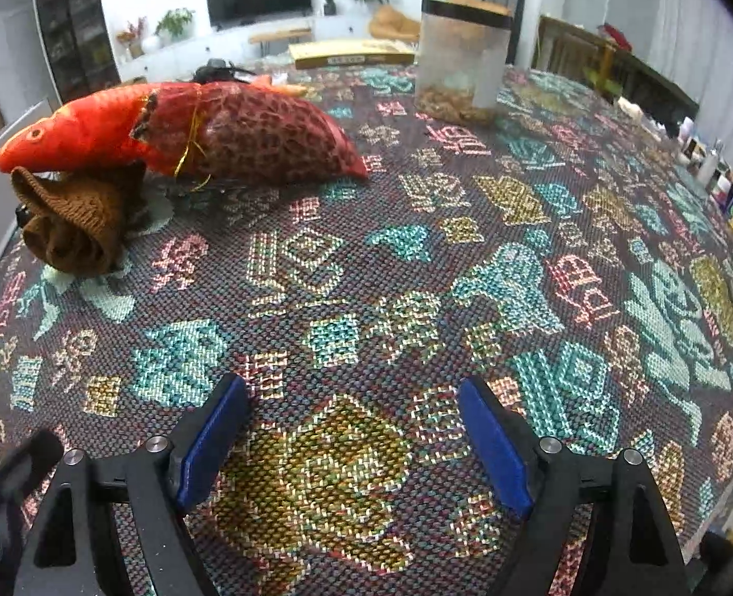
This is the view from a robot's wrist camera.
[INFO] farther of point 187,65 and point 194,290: point 187,65
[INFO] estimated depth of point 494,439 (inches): 3.2
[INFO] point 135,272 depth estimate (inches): 5.6
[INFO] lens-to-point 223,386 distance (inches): 3.8
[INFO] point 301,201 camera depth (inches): 6.9
